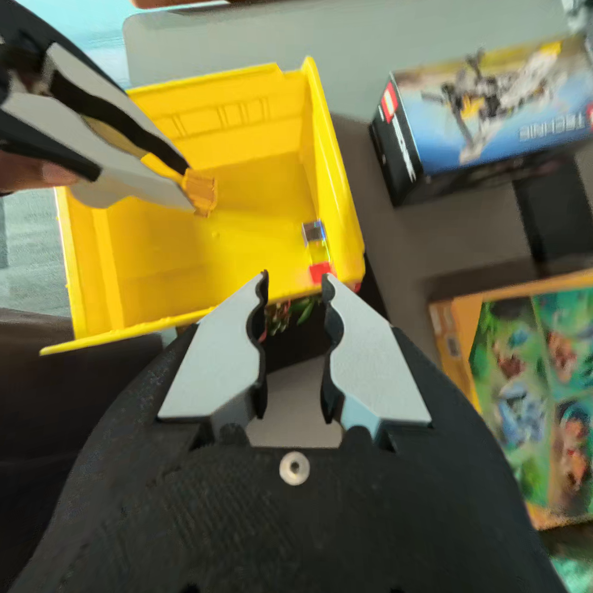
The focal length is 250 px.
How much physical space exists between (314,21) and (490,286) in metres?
0.528

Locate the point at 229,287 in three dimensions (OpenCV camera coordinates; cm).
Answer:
(-8.3, -1.1, 30.9)

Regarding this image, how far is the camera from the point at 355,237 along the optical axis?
8.62 inches

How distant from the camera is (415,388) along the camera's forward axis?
0.070m

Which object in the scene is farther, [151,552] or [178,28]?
[178,28]

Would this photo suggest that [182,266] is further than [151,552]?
Yes

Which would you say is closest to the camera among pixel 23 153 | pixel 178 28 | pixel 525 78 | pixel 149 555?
pixel 149 555

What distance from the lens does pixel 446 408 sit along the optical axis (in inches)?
2.57

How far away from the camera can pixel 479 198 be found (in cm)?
39.8

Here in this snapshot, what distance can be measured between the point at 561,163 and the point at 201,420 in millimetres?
587

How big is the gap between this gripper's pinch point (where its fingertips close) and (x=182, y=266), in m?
0.213

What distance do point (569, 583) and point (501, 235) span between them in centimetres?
44.2

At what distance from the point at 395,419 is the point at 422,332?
353 millimetres

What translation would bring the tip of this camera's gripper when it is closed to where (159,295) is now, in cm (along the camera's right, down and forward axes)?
(-16.8, 1.3, 15.3)

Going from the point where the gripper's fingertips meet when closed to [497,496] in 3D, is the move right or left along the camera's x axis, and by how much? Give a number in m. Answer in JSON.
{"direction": "right", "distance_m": 0.040}

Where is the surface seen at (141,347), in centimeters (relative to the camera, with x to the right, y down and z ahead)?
(-23.4, 7.7, 37.4)

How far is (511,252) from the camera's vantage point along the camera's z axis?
1.282ft

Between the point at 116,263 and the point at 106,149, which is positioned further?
the point at 116,263

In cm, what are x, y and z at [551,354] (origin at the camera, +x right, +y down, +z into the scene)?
(32.0, 7.3, 31.3)

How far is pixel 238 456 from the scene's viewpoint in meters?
0.052

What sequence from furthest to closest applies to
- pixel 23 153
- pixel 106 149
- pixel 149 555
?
pixel 106 149
pixel 23 153
pixel 149 555

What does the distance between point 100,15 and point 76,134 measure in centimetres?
179.1

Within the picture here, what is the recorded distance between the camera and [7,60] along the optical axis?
0.129 metres

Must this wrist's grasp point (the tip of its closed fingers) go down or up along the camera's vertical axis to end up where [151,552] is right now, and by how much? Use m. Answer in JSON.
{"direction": "down", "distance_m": 0.055}

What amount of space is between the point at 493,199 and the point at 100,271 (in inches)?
22.37

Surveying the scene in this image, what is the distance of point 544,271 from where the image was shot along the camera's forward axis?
38.9 cm

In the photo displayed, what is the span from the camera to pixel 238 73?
230 millimetres
